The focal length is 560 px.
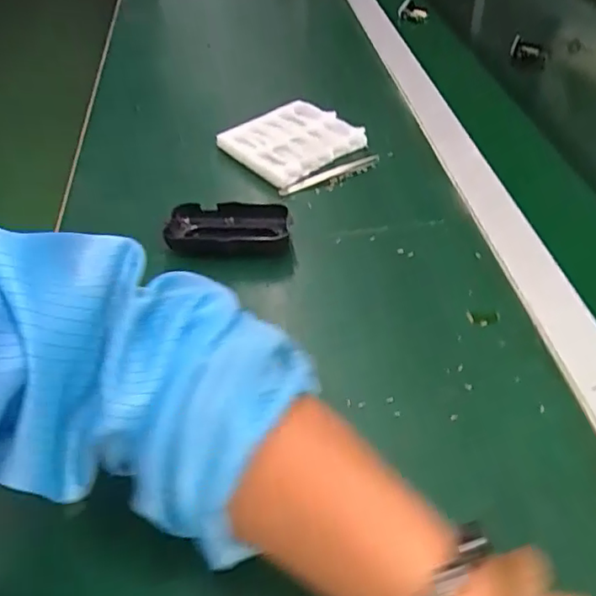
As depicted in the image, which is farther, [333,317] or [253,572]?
[333,317]

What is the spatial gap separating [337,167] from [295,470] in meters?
0.405

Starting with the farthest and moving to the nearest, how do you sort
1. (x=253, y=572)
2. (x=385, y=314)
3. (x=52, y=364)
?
(x=385, y=314) → (x=253, y=572) → (x=52, y=364)

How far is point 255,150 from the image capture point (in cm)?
58.1

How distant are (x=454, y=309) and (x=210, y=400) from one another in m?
0.263

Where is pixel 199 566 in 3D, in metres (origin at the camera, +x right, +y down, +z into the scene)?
(-0.056, 0.156, 0.347)

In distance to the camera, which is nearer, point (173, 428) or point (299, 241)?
point (173, 428)

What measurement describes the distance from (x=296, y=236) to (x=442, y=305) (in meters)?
0.148

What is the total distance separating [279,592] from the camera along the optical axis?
1.113 feet

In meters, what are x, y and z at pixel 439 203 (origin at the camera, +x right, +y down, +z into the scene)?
(0.136, -0.091, 0.519)

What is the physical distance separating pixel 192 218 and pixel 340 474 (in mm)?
336

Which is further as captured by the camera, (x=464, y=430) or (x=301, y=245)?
(x=301, y=245)

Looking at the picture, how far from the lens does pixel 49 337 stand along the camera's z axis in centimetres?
22.5

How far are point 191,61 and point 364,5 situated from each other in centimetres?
40.8

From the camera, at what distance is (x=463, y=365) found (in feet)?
1.357

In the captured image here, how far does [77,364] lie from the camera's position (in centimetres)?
23.6

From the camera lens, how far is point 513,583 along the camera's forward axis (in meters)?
0.210

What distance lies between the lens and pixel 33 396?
0.224m

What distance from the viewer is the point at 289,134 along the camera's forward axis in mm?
610

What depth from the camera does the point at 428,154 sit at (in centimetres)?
57.2

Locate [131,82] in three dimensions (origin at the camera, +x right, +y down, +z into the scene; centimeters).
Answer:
(-32.3, -42.2, 107.6)

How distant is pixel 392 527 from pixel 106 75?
1080 millimetres

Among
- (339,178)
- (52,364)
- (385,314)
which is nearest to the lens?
(52,364)
